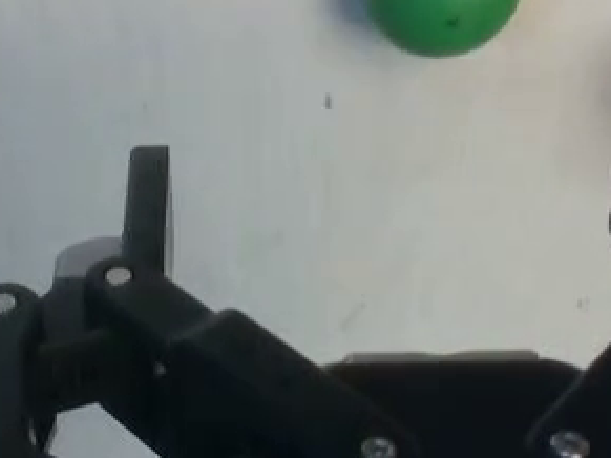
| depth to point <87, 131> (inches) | 16.2 |
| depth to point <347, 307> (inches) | 17.9 |
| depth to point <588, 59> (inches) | 16.4 |
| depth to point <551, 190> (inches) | 17.3 |
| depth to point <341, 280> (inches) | 17.7 |
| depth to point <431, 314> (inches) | 18.1 |
